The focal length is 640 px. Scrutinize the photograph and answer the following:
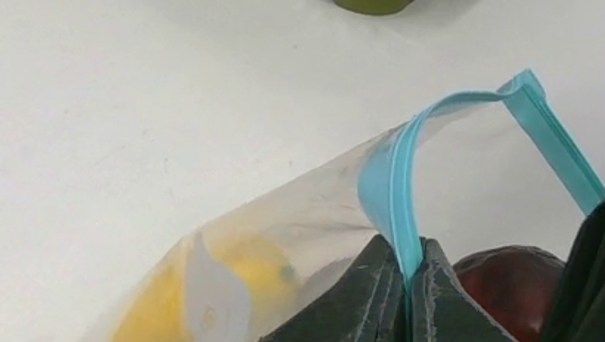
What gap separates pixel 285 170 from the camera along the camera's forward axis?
1.492 feet

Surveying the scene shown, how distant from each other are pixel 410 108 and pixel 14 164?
27.6 centimetres

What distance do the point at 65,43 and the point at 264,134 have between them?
15.2cm

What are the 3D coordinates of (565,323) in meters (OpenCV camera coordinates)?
(0.077, 0.045, 0.176)

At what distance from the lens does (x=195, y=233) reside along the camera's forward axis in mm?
411

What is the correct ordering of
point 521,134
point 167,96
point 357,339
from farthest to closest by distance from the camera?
point 521,134, point 167,96, point 357,339

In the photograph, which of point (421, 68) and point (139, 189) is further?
point (421, 68)

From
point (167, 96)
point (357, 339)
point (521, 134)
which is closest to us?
point (357, 339)

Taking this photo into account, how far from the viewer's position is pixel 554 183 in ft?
1.616

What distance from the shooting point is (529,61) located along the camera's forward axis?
579 millimetres

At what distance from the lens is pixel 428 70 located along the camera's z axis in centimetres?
54.4

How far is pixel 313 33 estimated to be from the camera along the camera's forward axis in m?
0.543

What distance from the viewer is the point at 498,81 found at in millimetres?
553

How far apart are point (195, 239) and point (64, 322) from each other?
81mm

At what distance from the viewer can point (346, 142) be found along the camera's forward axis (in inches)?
18.88

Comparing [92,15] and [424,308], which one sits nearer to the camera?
[424,308]

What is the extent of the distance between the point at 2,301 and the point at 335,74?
10.89 inches

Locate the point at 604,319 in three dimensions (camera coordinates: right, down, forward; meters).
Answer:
(0.074, 0.037, 0.147)

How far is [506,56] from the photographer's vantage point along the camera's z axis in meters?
0.576

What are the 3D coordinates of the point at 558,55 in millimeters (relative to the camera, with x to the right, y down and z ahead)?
(250, -114, 593)

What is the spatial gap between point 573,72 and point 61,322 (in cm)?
47.4

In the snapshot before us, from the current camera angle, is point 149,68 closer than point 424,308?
No

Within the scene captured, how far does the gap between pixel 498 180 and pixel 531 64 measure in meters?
0.157
